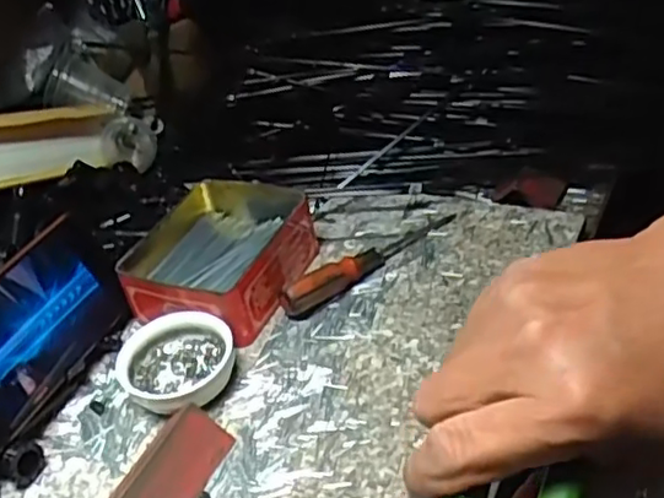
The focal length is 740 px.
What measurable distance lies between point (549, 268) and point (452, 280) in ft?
0.882

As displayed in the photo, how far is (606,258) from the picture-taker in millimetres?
249

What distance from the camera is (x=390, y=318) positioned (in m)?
0.493

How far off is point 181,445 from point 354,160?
0.305m

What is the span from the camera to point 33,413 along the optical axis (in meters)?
0.449

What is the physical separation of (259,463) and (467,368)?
0.215m

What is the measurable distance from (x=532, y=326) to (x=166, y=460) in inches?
9.87

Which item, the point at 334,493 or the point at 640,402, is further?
the point at 334,493

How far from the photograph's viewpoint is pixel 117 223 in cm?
56.8

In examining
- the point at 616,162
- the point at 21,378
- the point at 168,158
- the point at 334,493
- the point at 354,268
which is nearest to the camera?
the point at 334,493

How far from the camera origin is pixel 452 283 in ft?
1.680

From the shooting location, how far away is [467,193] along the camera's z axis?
0.619 meters

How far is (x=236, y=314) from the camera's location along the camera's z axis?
487 millimetres

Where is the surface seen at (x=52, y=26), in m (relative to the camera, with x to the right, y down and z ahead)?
(-0.278, -0.221, 0.746)

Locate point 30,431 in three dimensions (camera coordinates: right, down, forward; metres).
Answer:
(-0.192, 0.116, 0.462)

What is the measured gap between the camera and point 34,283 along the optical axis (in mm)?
471

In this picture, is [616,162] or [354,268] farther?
[616,162]

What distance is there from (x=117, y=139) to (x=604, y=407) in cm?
63.8

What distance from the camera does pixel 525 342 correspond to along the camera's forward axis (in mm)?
220

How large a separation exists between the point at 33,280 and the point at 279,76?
10.53 inches

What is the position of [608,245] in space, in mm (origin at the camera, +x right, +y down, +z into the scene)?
(95, -1, 258)

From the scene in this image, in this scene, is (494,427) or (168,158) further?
(168,158)

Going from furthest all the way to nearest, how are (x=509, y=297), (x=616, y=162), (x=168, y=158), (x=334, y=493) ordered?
1. (x=168, y=158)
2. (x=616, y=162)
3. (x=334, y=493)
4. (x=509, y=297)
